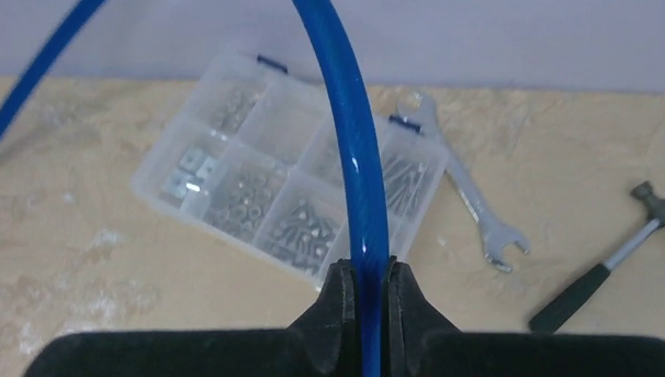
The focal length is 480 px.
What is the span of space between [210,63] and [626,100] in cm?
38.0

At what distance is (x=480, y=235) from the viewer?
38.1 centimetres

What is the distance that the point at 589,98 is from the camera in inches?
16.57

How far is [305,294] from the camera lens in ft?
1.21

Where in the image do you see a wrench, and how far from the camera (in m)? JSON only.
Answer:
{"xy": [469, 193], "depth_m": 0.388}

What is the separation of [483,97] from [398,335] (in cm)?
37.5

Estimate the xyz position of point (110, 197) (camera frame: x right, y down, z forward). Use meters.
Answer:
(-0.174, 0.006, 0.394)

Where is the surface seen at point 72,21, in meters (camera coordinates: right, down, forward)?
(-0.152, -0.098, 0.290)

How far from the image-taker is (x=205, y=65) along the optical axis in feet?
1.35

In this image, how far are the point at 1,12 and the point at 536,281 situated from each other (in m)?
0.45

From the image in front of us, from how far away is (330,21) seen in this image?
0.442ft

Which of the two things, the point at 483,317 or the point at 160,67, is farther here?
the point at 160,67

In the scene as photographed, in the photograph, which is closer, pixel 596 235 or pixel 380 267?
pixel 380 267

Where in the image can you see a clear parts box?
(279, 186)

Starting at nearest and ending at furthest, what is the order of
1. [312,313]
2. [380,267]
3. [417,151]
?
[312,313]
[380,267]
[417,151]

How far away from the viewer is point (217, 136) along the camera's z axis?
0.37 meters

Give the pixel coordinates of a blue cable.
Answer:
(340, 84)

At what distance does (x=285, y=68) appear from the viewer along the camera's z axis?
1.270ft

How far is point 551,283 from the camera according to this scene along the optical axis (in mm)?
368

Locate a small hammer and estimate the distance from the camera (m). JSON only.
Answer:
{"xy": [608, 262], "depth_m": 0.365}

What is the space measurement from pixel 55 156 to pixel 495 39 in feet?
1.20
